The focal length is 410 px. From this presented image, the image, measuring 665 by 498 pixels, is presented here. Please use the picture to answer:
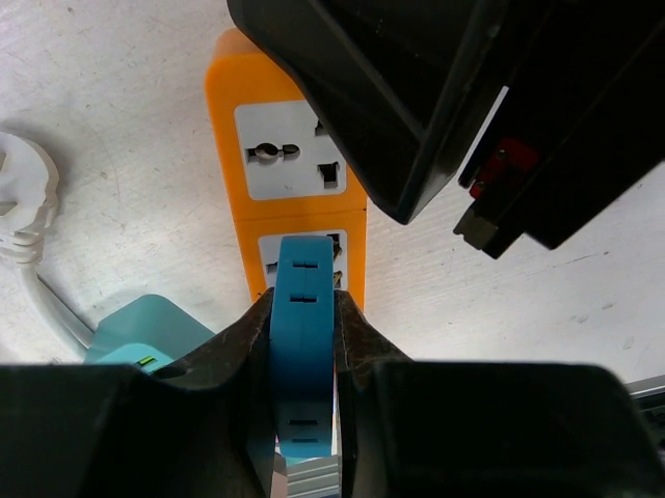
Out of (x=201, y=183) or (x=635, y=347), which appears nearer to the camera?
(x=201, y=183)

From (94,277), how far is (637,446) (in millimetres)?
218

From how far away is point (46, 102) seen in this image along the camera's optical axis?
0.475 ft

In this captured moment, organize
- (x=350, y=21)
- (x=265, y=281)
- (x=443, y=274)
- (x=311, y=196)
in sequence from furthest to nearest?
(x=443, y=274)
(x=265, y=281)
(x=311, y=196)
(x=350, y=21)

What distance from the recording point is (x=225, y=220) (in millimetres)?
184

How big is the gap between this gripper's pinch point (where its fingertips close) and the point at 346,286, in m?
0.029

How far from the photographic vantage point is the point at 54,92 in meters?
0.143

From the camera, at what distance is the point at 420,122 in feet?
0.232

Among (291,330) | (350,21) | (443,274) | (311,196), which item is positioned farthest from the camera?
(443,274)

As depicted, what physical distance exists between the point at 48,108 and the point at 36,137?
0.014 meters

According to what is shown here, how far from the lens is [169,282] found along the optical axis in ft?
0.676

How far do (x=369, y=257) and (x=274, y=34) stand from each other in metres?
0.124

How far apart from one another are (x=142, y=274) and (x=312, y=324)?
0.429ft

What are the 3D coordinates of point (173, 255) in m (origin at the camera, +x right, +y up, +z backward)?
(-0.073, -0.001, -0.195)

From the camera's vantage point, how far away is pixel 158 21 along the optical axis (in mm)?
131

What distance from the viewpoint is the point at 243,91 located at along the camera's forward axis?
11.7 cm

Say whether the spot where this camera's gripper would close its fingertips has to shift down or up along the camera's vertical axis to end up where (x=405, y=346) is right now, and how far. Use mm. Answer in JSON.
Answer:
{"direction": "down", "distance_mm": 42}

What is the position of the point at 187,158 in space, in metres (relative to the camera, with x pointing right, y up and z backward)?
(-0.055, 0.038, -0.163)

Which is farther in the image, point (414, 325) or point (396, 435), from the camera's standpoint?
point (414, 325)

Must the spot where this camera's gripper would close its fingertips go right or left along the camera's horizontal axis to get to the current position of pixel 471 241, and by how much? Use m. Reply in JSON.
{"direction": "right", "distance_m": 0.034}

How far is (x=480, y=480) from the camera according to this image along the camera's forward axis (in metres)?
0.029

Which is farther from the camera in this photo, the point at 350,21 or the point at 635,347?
the point at 635,347

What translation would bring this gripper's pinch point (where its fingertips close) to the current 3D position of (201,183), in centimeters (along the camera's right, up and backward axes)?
(-4.7, 4.6, -2.2)

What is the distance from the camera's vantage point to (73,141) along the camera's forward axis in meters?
0.155

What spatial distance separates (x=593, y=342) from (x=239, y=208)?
25.6 centimetres

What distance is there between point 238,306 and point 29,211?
0.352 ft

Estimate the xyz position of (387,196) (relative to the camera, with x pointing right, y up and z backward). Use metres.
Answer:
(0.013, 0.012, -0.086)
